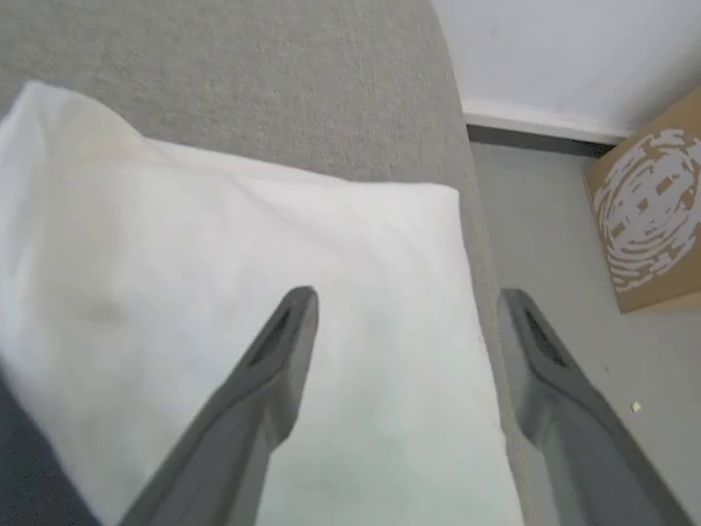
Depth to the surface at column 69, row 246, please.
Answer: That's 13.0 centimeters.
Depth to the surface at column 546, row 97, please.
Answer: That's 63.2 centimeters.
Depth to the surface at column 266, row 89, please.
Answer: That's 21.5 centimeters.
Depth to the surface at column 71, row 6, please.
Answer: That's 20.0 centimeters.
Depth to the surface at column 403, row 0, please.
Answer: That's 28.8 centimeters.
Depth to the surface at column 127, row 96, please.
Answer: That's 19.1 centimeters.
